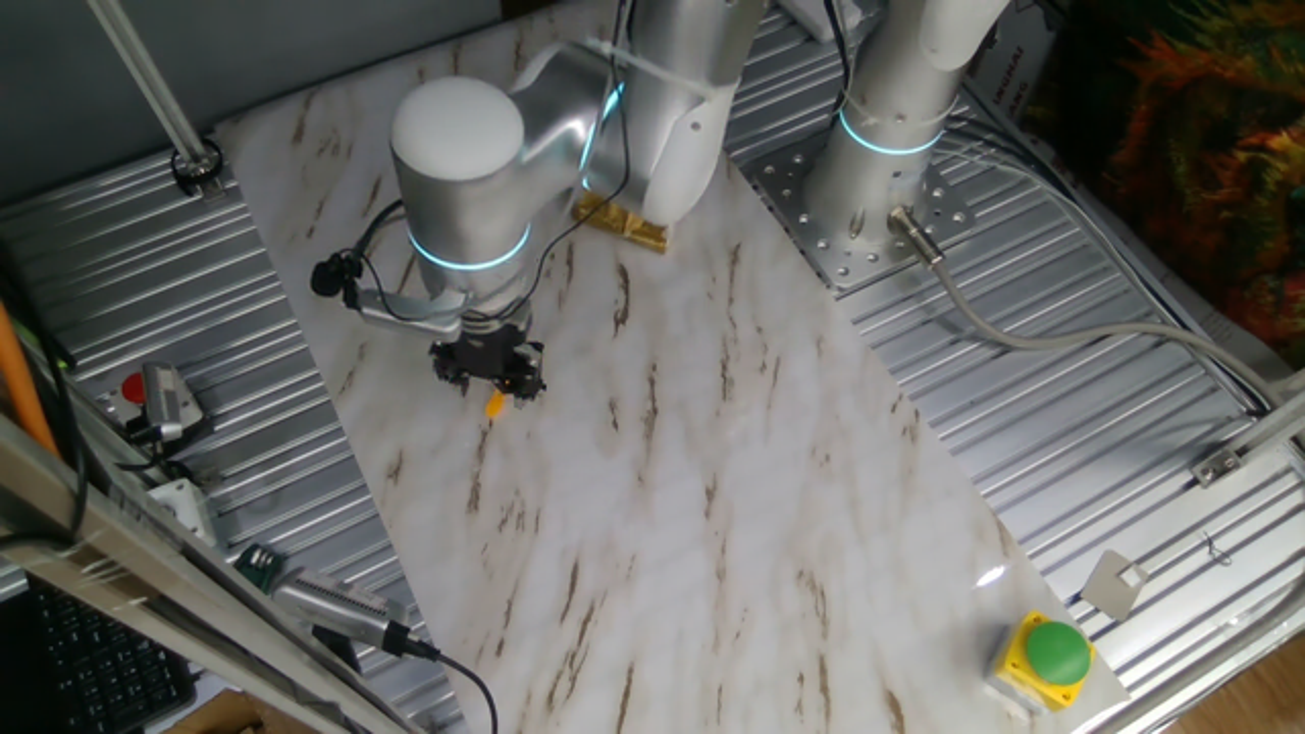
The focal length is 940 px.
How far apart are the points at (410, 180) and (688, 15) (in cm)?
23.0
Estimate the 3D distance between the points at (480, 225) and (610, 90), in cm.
14.6
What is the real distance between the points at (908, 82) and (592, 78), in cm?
41.8
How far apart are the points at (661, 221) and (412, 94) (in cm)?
21.8
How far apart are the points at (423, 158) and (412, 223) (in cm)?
9.2
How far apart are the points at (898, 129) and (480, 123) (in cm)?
57.8
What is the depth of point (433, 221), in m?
0.713
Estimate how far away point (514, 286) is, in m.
0.820
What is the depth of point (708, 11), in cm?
65.7
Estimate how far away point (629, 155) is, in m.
0.724
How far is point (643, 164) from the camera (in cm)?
72.2
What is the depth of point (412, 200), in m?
0.704
